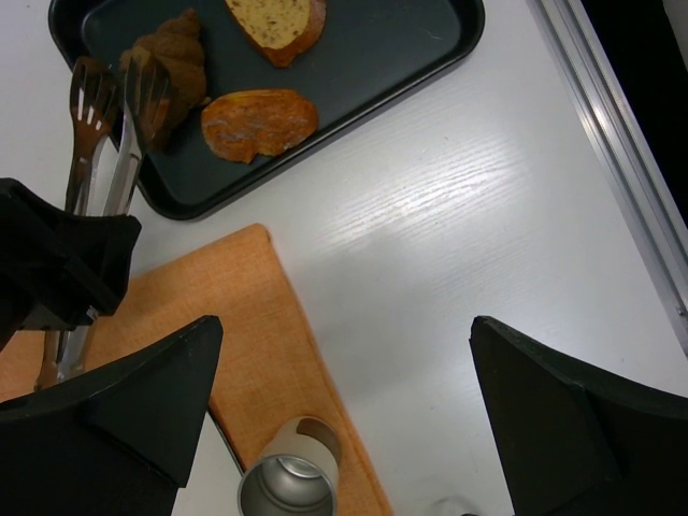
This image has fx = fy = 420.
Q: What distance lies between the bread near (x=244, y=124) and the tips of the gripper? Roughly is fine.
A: approx. 276 mm
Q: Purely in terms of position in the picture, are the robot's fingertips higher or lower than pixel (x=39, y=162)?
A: lower
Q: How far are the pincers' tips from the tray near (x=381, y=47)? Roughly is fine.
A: approx. 321 mm
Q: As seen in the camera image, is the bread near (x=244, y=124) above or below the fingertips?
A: above
